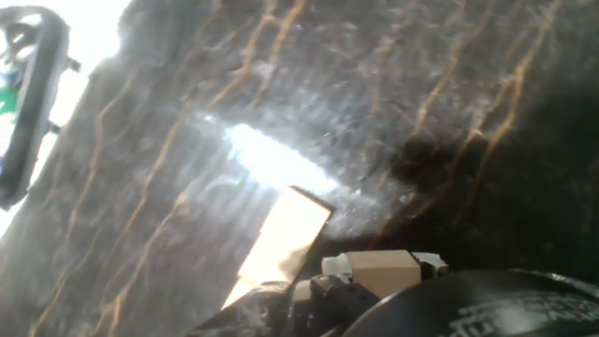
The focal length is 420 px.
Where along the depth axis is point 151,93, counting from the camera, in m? 0.276 metres
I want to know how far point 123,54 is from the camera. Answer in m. 0.277 metres
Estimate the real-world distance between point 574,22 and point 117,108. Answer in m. 0.292 metres
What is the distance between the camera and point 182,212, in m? 0.277 metres
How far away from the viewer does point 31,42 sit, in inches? 10.4 inches
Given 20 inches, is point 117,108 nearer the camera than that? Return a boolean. true
